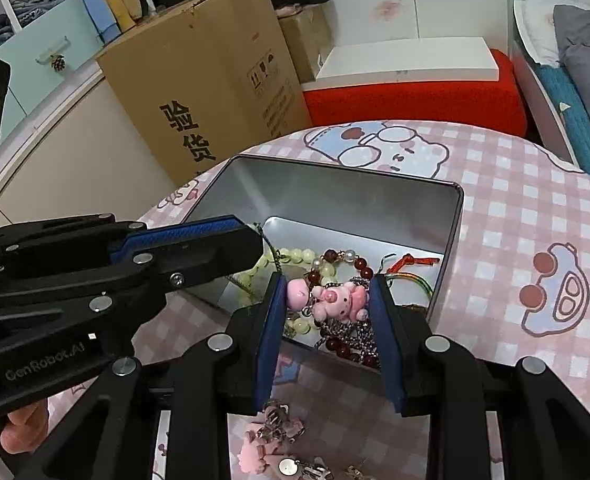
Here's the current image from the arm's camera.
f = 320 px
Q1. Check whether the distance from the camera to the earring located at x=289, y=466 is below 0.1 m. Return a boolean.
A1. False

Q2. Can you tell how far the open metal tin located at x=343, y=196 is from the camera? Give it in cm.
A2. Somewhere near 18.6 cm.

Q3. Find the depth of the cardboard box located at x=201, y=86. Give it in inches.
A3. Looks like 27.8 in.

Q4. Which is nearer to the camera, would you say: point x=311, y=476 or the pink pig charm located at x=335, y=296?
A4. Should be the pink pig charm located at x=335, y=296.

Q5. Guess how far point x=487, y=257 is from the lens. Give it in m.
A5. Maybe 0.177 m.

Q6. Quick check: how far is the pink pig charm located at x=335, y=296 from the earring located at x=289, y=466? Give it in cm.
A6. ~10.8 cm

